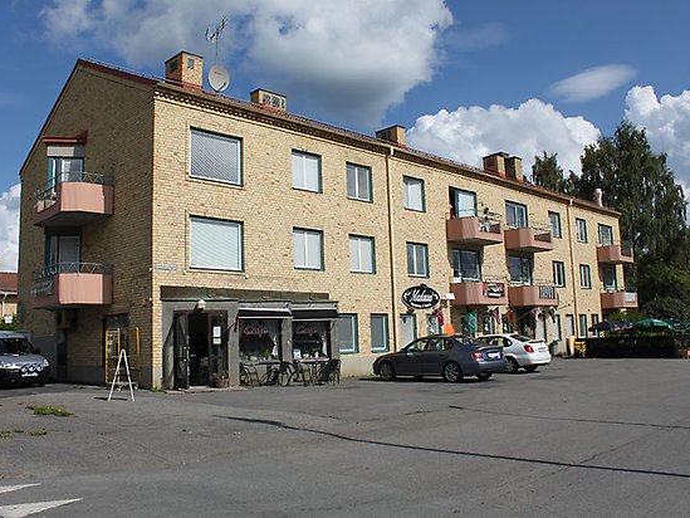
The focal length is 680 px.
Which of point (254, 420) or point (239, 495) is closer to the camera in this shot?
point (239, 495)

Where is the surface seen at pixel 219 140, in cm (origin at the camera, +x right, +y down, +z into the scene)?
(-425, -401, 2296)

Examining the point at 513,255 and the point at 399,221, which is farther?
the point at 513,255

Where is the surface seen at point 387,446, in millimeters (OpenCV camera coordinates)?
(653, 2872, 10393)

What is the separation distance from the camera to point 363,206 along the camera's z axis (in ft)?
90.8

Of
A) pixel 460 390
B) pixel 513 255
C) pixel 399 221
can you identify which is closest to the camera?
pixel 460 390

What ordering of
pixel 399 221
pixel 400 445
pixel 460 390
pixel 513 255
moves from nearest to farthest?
pixel 400 445 → pixel 460 390 → pixel 399 221 → pixel 513 255

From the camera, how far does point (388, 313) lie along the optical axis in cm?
2788

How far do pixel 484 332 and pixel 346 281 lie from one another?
9.75 metres

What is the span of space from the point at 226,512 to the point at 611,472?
4.66 metres

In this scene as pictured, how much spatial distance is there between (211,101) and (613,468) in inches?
704

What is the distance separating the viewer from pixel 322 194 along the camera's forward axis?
26.1 meters

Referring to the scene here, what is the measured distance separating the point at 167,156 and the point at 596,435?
601 inches

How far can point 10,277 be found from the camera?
193ft

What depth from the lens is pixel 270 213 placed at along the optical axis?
23961 mm

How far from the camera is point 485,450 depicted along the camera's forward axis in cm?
984

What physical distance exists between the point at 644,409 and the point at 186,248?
13.7 metres

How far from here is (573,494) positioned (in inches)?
281

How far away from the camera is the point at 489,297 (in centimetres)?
3208

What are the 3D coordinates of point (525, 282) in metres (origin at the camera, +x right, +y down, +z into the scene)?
(9.96, 1.28, 37.47)

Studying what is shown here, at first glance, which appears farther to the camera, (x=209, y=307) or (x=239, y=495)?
(x=209, y=307)

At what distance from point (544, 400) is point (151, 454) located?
1002cm

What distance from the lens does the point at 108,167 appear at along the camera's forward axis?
2331cm
